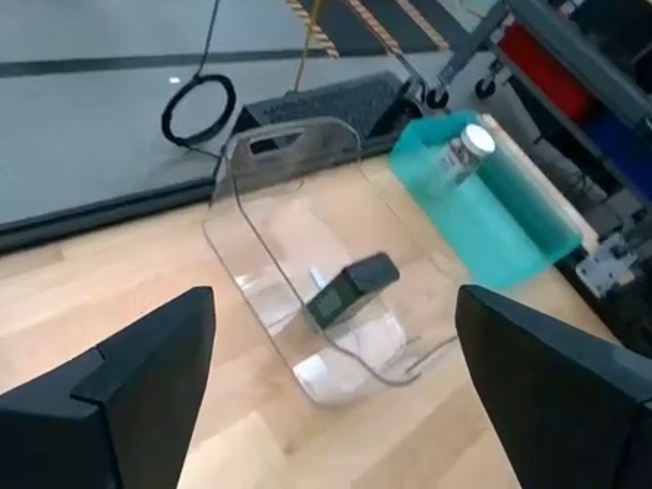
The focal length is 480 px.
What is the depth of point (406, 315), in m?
0.538
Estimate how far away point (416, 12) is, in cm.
327.0
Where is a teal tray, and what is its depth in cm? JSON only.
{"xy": [535, 233], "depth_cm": 71.7}
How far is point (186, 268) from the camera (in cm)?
45.4
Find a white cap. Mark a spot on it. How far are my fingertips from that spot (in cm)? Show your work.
Where the fingertips would meet: at (330, 313), depth ~ 11.0 cm
White cap: at (476, 138), depth ~ 61.1 cm
Forward = object depth - fingertip depth = 61.1 - 11.0 = 50.1 cm
Right of the fingertips ~ 23.5 cm
Down from the fingertips ~ -13.8 cm
Distance = sqrt(forward**2 + right**2 + down**2) = sqrt(50.1**2 + 23.5**2 + (-13.8)**2) = 57.0 cm
